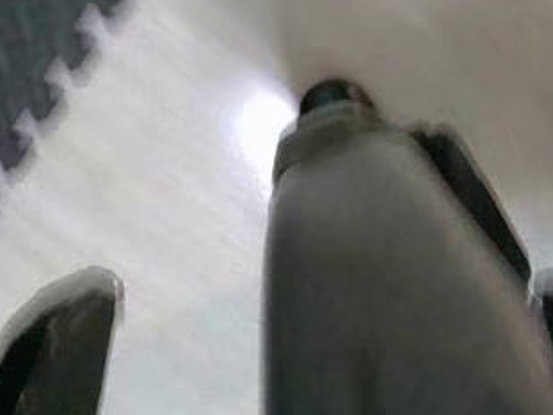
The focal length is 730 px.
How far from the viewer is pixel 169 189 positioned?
594 millimetres

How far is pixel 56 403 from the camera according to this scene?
3.31 inches

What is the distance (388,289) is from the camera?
13.7cm

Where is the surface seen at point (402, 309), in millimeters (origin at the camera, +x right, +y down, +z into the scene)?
(23, 18, 131)

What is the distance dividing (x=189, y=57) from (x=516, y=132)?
10.61 inches

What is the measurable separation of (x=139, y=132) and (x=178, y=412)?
0.824ft

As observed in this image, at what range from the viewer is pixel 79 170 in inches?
23.40

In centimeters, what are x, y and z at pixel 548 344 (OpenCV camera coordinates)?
(3.8, 1.9, 10.2)

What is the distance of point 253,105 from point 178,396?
0.265 m

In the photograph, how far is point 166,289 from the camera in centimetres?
61.5

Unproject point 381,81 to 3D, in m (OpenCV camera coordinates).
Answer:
(0.083, -0.100, 0.572)

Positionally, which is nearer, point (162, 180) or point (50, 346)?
point (50, 346)

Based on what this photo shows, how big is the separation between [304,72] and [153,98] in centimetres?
12.2

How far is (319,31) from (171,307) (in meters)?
0.260

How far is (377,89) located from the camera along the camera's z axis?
574 mm

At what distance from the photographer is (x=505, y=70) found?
1.885 ft

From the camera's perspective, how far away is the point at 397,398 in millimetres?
114

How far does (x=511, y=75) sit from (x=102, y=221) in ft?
1.160

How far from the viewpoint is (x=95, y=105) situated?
1.908 ft
